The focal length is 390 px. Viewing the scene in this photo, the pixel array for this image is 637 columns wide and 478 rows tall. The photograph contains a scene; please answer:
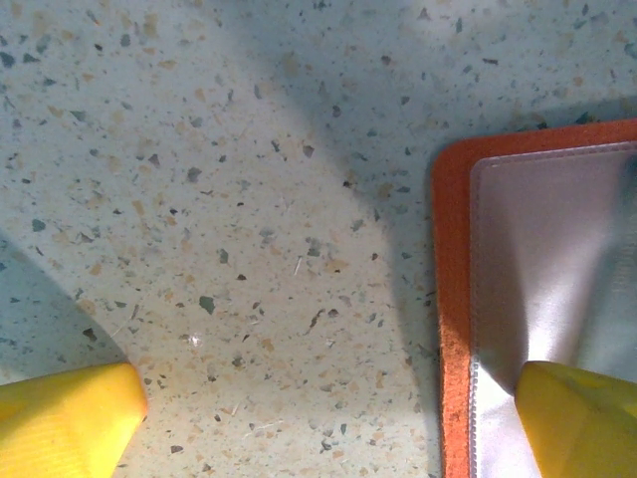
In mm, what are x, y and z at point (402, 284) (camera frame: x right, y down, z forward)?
(19, 10, 88)

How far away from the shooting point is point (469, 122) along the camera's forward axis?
8.0cm

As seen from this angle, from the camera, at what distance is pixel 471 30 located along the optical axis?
76 mm

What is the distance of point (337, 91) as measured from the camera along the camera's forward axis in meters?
0.078

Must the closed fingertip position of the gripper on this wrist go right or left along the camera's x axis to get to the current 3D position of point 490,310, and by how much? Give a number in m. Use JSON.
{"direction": "right", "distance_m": 0.039}

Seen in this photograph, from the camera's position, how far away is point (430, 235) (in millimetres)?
86

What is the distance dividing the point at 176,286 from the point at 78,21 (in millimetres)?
55

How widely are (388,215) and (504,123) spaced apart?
3.1 cm

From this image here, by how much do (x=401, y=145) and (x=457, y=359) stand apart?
5.2 centimetres

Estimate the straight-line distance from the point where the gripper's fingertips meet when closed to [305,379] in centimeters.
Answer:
0.4

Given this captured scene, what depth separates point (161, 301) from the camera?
3.41 inches

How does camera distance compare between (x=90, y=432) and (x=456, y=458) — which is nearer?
(x=90, y=432)

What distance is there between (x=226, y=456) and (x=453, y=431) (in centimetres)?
5.8

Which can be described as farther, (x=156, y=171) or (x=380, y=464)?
(x=380, y=464)

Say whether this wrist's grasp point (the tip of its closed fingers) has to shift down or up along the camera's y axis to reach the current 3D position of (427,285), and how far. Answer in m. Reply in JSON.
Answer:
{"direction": "up", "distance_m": 0.024}

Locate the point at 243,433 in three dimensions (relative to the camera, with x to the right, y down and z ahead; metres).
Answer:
(-0.019, 0.049, 0.096)

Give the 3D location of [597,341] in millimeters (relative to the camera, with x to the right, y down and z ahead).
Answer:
(68, 25, 93)

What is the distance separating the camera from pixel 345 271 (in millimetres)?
87

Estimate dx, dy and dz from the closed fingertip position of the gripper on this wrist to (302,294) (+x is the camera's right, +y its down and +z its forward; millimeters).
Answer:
(-5, -22, -5)

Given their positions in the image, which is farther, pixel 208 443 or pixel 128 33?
pixel 208 443

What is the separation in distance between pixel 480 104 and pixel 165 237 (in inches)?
2.83

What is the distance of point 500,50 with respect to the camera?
3.04 inches

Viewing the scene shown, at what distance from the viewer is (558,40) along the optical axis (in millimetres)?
77

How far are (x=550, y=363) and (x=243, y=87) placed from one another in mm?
89

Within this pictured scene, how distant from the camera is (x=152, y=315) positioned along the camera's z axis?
0.087 meters
